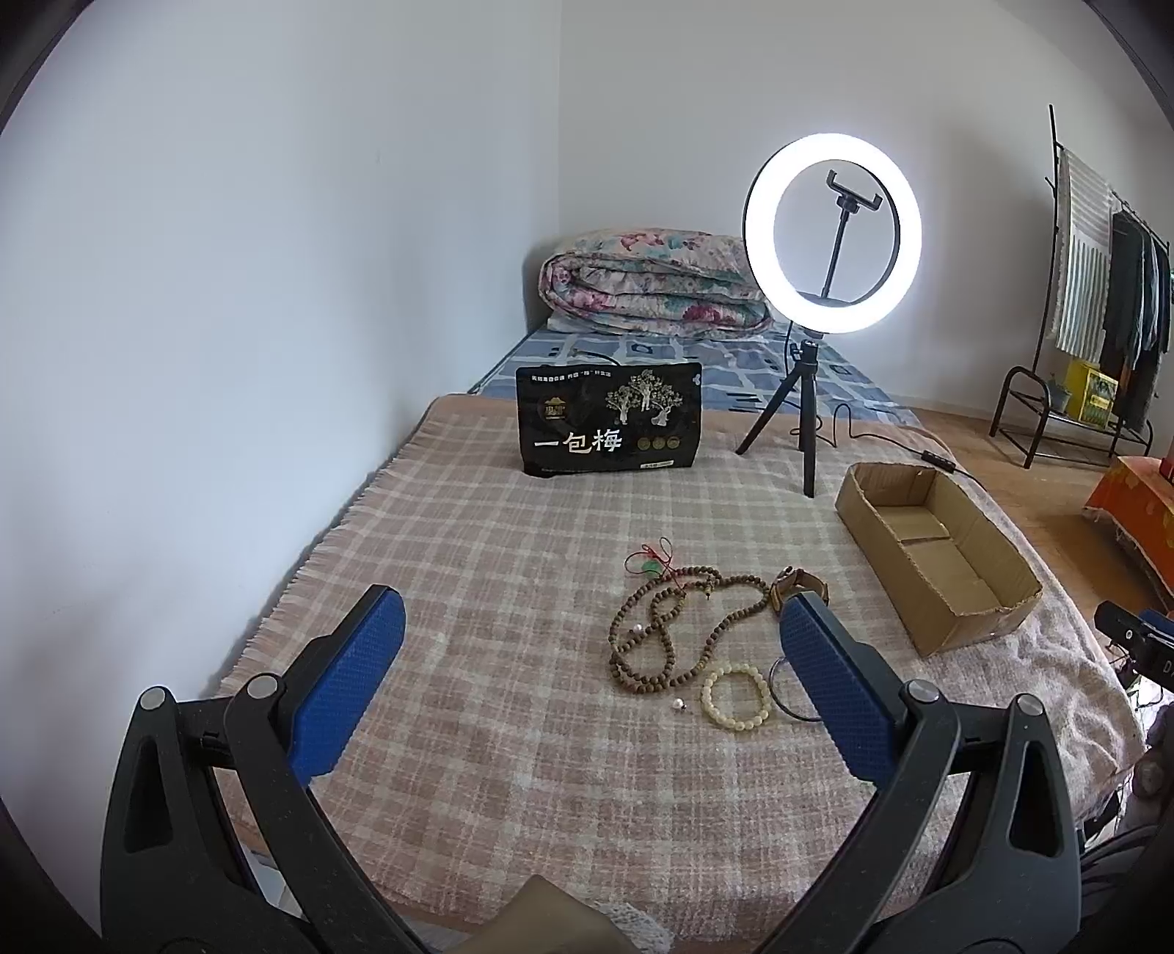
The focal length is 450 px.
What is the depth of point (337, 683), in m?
0.072
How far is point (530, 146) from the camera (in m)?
1.112
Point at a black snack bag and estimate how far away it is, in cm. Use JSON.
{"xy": [585, 419], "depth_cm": 56.2}
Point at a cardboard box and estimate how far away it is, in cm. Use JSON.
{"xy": [960, 584], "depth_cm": 36.9}
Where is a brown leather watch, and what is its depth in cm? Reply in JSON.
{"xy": [792, 581], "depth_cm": 39.8}
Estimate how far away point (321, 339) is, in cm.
44.5
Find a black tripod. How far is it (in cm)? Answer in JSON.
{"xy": [850, 200], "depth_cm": 39.3}
